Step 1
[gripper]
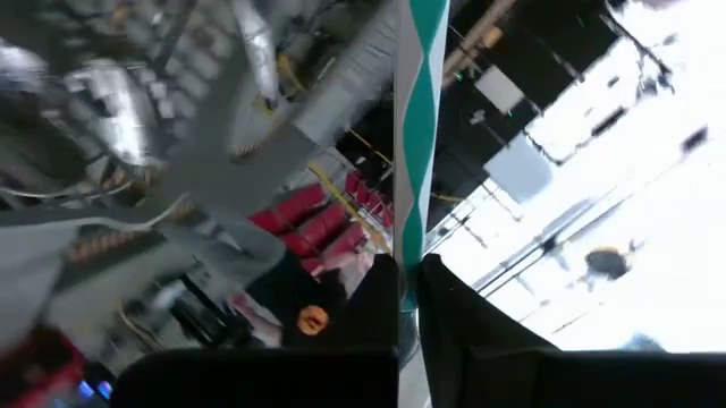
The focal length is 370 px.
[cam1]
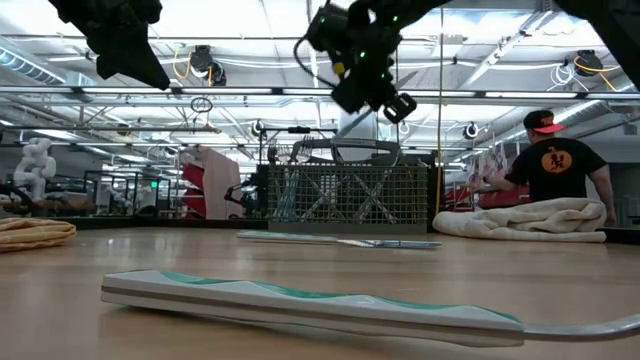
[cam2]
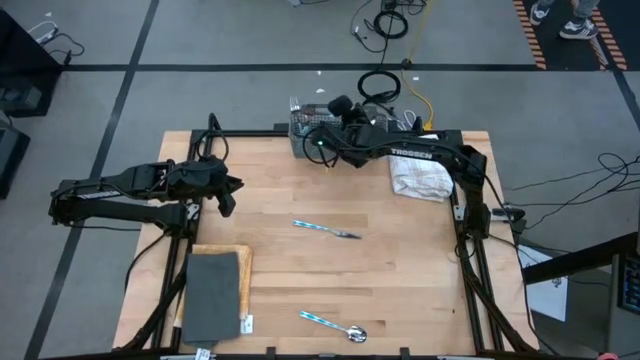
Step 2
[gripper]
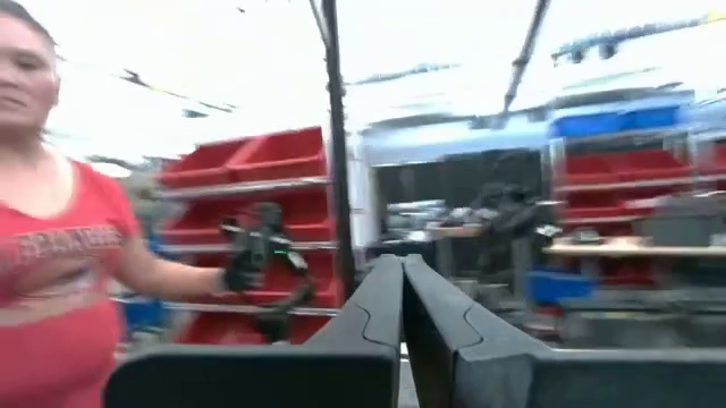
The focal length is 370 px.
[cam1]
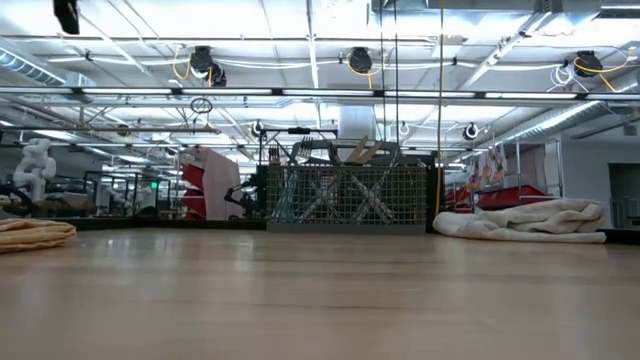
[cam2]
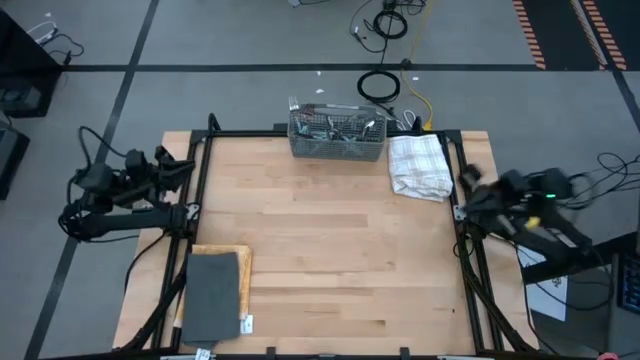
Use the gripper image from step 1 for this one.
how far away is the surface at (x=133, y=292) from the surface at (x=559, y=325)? 3.79 metres.
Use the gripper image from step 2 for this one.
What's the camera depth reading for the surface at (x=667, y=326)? 2.14 metres.
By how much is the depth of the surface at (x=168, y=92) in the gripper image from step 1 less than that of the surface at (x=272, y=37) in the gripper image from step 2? 3.00 metres.
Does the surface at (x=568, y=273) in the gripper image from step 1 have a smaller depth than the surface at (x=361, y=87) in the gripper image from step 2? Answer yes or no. Yes.
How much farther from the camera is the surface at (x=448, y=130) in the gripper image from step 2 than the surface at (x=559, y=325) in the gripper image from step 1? 1.04 metres.
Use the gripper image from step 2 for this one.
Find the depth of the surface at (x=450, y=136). 4.34 metres.
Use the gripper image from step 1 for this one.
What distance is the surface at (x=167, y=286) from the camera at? 3.52 metres.
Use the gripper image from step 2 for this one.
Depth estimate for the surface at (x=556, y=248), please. 3.04 metres.
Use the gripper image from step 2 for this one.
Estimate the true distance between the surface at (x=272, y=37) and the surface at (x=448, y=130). 2.22 metres.
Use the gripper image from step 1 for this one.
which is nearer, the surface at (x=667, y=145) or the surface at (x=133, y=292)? The surface at (x=667, y=145).
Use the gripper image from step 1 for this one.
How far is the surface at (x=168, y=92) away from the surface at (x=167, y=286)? 3.91 metres.
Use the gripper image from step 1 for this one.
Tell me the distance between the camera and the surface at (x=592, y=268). 3.10 metres.
